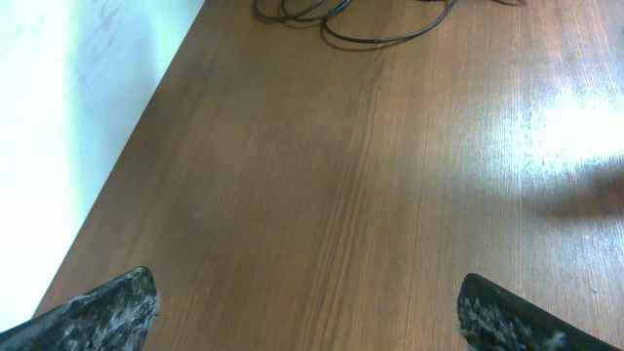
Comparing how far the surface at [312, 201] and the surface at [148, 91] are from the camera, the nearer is the surface at [312, 201].
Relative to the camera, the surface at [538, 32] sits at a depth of 46 cm.
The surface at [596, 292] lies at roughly 30 cm from the camera.
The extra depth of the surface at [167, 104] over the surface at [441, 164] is 18 cm.
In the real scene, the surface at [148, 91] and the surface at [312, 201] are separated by 40 cm, point to point.
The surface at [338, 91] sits 49 cm from the camera.
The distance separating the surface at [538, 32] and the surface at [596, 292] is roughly 36 cm.
